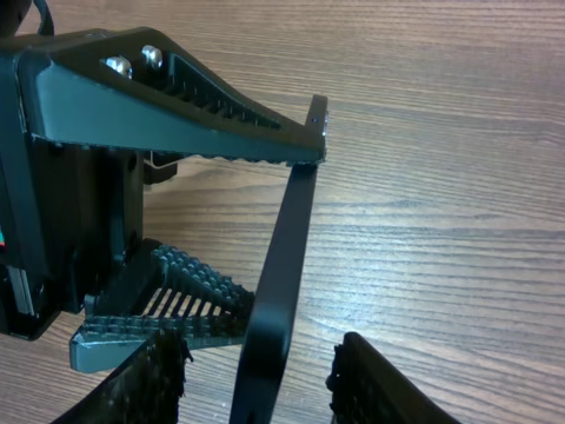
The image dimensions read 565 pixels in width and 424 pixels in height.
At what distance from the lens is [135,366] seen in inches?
2.74

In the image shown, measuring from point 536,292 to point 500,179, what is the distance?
0.338ft

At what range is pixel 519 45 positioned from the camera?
0.397m

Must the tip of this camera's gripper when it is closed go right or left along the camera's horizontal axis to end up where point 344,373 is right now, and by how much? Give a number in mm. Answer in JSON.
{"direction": "right", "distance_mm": 19}

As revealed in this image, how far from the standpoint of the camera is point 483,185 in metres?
0.358

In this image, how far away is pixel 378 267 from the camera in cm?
34.0

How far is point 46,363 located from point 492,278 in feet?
1.301

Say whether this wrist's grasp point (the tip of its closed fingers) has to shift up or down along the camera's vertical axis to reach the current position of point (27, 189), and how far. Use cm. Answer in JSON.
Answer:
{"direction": "up", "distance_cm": 4.1}

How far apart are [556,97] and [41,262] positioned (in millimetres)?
450

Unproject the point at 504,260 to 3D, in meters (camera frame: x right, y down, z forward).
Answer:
(0.192, 0.042, 0.339)

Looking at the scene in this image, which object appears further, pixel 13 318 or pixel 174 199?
pixel 174 199

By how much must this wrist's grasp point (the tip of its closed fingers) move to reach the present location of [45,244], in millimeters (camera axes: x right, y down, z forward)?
(-66, -25, 15)

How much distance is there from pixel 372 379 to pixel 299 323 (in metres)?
0.269

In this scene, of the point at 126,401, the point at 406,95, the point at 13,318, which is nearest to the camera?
the point at 126,401

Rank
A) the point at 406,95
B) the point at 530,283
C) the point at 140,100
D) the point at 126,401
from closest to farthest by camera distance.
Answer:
the point at 126,401 → the point at 140,100 → the point at 530,283 → the point at 406,95

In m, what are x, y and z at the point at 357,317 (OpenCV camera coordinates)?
(0.064, 0.090, 0.330)

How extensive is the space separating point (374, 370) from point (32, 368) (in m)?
0.364

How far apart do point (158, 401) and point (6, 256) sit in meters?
0.078

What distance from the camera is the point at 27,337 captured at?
13.7 centimetres

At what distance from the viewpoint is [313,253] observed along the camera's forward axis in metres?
0.346

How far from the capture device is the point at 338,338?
325mm

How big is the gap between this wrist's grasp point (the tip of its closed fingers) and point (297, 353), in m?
0.245

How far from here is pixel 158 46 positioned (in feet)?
0.395

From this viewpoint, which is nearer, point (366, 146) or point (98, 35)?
point (98, 35)

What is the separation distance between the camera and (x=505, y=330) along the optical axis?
32.3cm

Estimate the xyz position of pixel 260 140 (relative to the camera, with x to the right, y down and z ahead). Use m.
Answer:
(-0.006, -0.020, 0.107)

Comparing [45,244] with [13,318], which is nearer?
[45,244]
